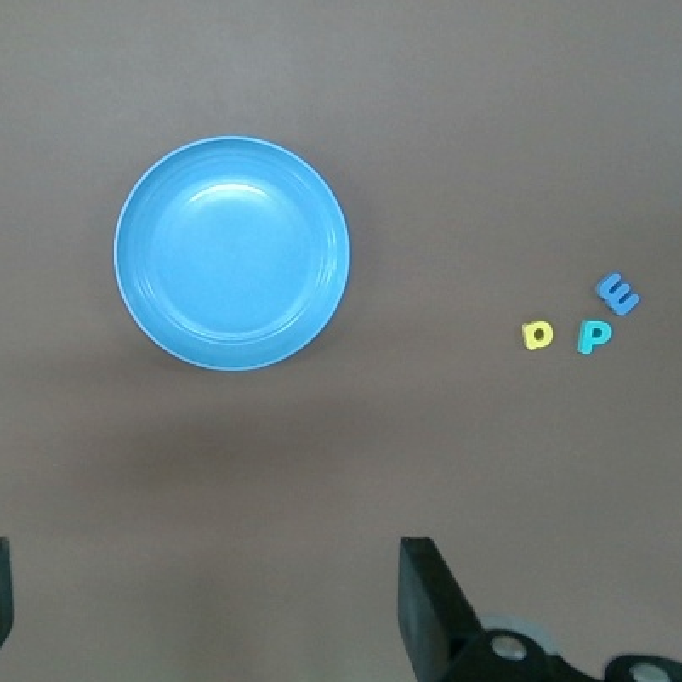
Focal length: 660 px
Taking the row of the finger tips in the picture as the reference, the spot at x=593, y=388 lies above it.
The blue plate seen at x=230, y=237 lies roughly 41.9 cm from the fingertips.
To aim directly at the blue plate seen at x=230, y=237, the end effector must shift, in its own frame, up.
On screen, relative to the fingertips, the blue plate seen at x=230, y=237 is higher.
